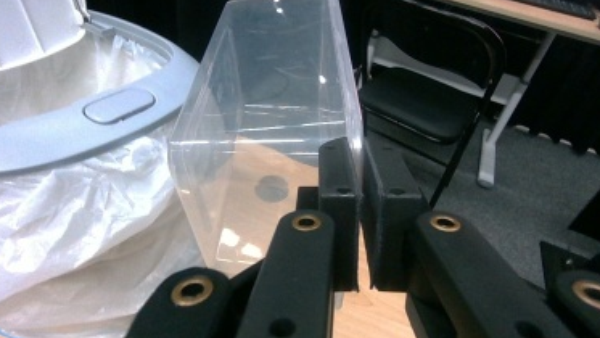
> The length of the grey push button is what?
3.8 centimeters
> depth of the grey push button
21.2 centimeters
